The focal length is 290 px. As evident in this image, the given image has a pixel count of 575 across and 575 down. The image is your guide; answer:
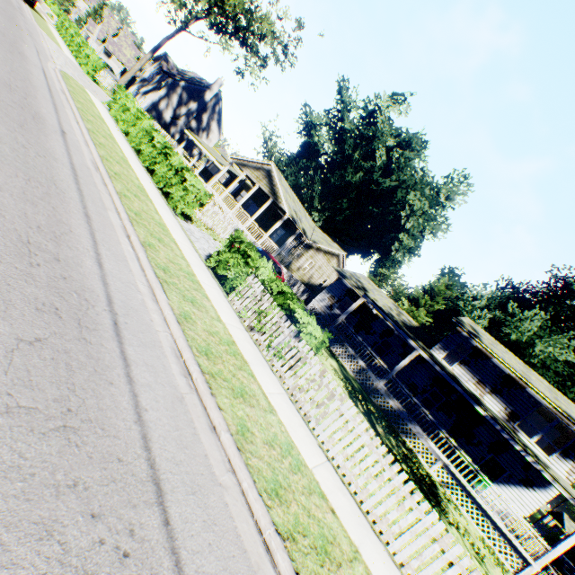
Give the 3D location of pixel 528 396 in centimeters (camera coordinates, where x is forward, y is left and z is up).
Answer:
(1889, -1585, -717)

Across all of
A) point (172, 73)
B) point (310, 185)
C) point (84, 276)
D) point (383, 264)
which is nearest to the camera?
point (84, 276)

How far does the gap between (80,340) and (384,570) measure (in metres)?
6.24

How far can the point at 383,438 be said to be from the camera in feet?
42.0

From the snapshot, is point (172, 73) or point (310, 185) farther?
point (310, 185)

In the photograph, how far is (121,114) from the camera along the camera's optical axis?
17.9 metres

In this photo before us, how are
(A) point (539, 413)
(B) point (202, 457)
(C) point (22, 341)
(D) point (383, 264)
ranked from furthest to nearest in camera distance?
(D) point (383, 264) > (A) point (539, 413) > (B) point (202, 457) > (C) point (22, 341)

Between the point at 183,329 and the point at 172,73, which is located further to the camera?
the point at 172,73

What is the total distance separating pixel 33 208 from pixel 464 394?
19.7m

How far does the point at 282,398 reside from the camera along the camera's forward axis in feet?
23.2

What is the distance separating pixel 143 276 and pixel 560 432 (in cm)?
2968

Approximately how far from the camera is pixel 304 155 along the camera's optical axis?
60.9 m

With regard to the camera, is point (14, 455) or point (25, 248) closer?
point (14, 455)

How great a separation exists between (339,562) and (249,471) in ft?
6.32

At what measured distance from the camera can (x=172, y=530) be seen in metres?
2.84

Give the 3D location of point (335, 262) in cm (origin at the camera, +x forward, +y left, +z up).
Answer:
(3222, -539, 277)

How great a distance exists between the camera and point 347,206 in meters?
57.3

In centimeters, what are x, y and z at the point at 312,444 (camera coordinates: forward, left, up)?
(649, -56, -354)

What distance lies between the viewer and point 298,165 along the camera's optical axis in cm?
5878

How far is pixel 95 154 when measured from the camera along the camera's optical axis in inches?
386

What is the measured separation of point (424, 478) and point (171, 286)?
14.3 meters

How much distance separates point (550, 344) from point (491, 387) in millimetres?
16426

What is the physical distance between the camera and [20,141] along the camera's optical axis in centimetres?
636
